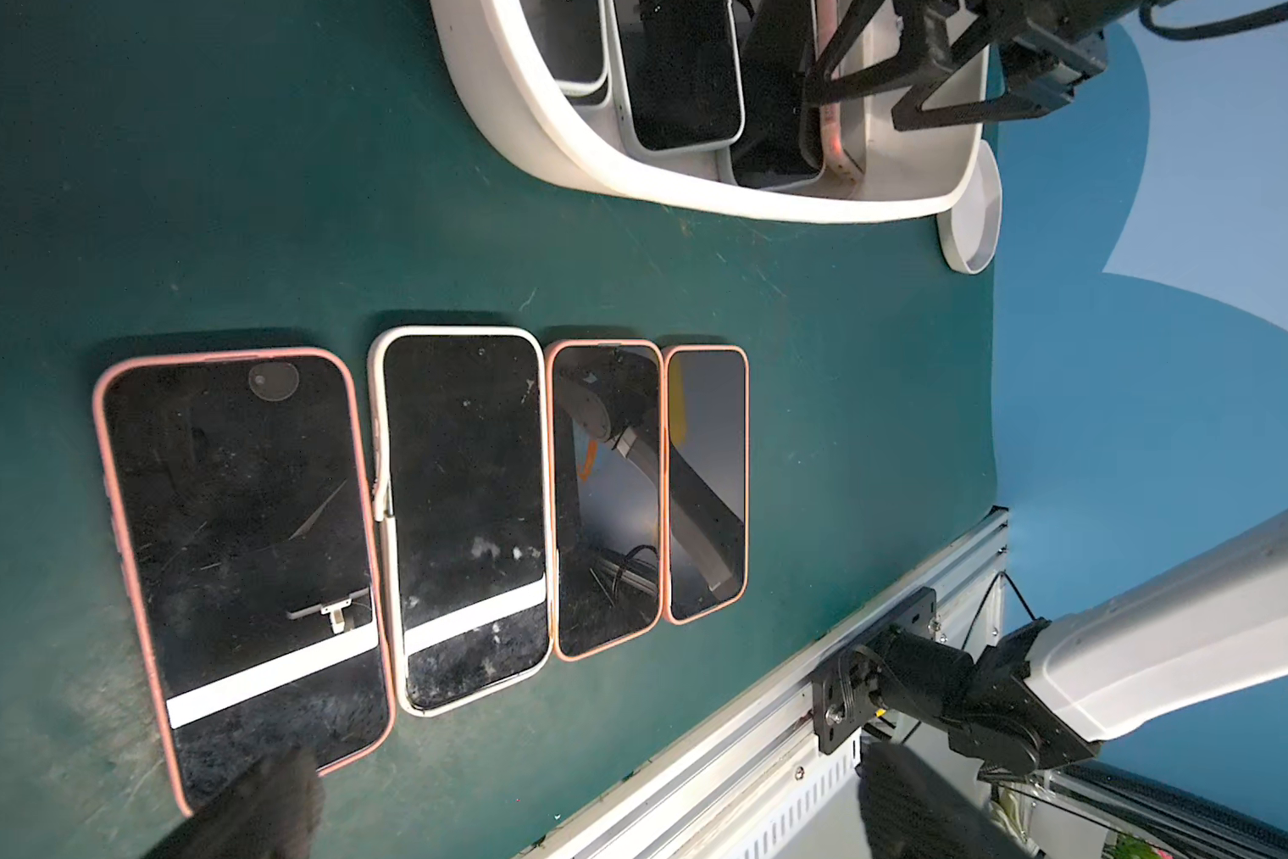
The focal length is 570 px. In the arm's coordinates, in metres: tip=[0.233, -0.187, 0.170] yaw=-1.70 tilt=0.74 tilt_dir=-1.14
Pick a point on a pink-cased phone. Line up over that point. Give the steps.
Pink-cased phone: at (276, 352)
Where the gripper would land: (345, 532)
Error right in the picture ≈ -0.020 m
Error up in the picture ≈ 0.063 m
Picture right, in the arm's axes = (cos(yaw), sin(yaw)) = (cos(-1.70), sin(-1.70)) = (-0.129, -0.992)
Picture up, in the arm's axes = (-sin(yaw), cos(yaw)) = (0.992, -0.129)
Move = error right · picture right + error up · picture up = -0.020 · (-0.129, -0.992) + 0.063 · (0.992, -0.129) = (0.065, 0.012) m
Goal = tip + move = (0.233, -0.187) + (0.065, 0.012) = (0.298, -0.175) m
Distance to move = √(0.065² + 0.012²) = 0.066 m
Lined up before the move (within 0.02 m)? 0.066 ≥ 0.02, so no
